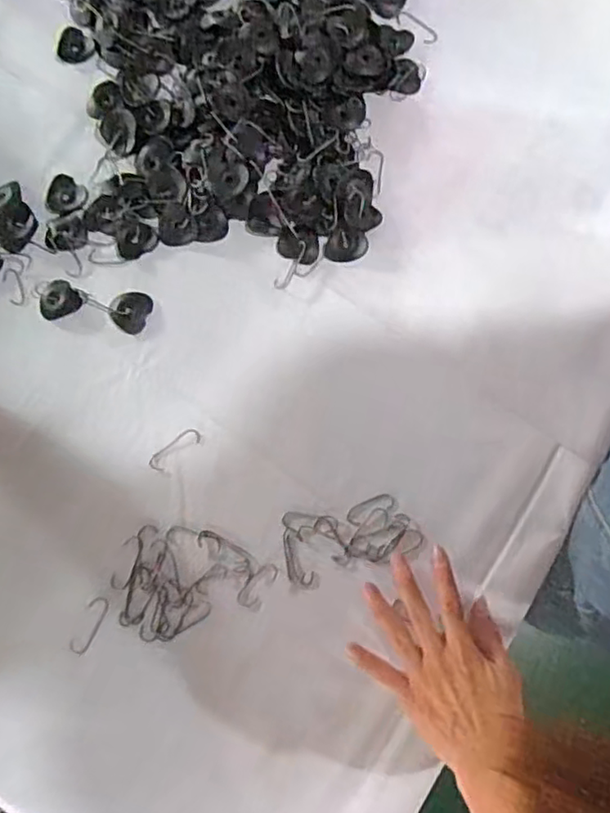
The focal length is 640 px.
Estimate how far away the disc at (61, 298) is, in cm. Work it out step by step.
Edges: (39, 300), (83, 300)
Physical span ≈ 3.8 cm
Span in pixels = 83 - 39 = 44 px
Distance = focal length × physical span / span in pixels = 640 × 3.8 / 44 = 55.3 cm
